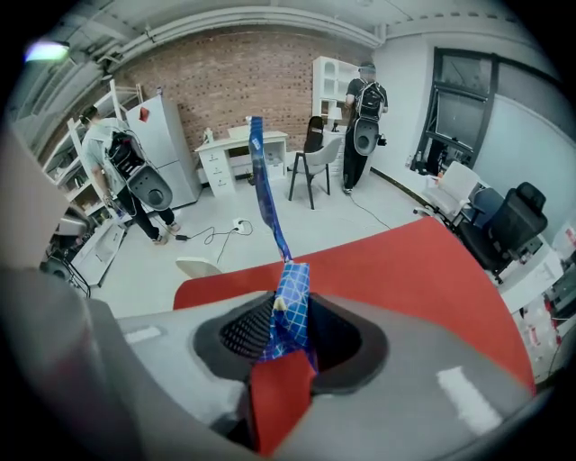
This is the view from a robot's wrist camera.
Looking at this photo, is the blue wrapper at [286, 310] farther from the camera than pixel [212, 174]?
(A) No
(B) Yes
(A) No
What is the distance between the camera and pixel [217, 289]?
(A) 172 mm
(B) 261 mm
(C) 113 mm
(A) 172 mm
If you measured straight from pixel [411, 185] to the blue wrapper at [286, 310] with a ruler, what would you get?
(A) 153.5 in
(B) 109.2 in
(B) 109.2 in
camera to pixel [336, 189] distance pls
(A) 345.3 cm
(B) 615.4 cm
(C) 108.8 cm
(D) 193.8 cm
(D) 193.8 cm
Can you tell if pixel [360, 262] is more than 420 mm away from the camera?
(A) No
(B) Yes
(A) No
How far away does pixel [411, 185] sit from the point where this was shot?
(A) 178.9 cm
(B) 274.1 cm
(A) 178.9 cm
